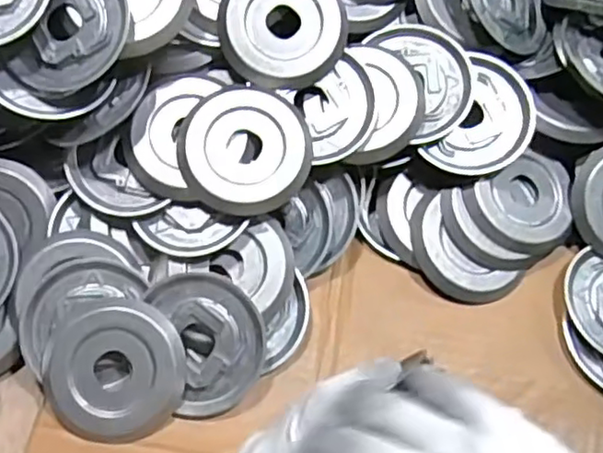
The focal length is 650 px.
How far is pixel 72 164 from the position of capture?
418 millimetres

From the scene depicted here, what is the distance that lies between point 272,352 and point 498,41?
26.2 cm

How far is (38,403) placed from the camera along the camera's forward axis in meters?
0.408

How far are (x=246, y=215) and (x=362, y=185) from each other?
0.092m

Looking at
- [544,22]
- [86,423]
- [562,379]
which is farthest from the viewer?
[544,22]

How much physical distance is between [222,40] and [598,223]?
28.3cm

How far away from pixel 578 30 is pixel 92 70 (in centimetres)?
33.0

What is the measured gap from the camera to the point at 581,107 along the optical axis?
46.8cm

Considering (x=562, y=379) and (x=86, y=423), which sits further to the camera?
(x=562, y=379)

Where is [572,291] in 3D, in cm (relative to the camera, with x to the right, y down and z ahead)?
(18.0, 4.3, 45.1)

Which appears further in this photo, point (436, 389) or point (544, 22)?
point (544, 22)

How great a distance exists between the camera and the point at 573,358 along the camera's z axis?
43.8cm

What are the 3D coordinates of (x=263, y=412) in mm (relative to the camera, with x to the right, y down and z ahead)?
(-24, 116, 415)

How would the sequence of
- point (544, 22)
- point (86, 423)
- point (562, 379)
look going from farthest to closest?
point (544, 22) > point (562, 379) > point (86, 423)

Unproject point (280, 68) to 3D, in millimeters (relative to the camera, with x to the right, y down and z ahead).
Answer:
(-14, -104, 423)

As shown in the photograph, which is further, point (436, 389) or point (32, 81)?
point (32, 81)

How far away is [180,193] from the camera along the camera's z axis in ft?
1.361

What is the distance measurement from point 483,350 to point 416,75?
0.620 feet

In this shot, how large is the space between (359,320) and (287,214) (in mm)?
86

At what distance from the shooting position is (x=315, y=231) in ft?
1.446

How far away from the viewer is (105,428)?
0.388m

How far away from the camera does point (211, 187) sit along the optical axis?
15.92 inches

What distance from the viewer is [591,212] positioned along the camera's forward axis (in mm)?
457
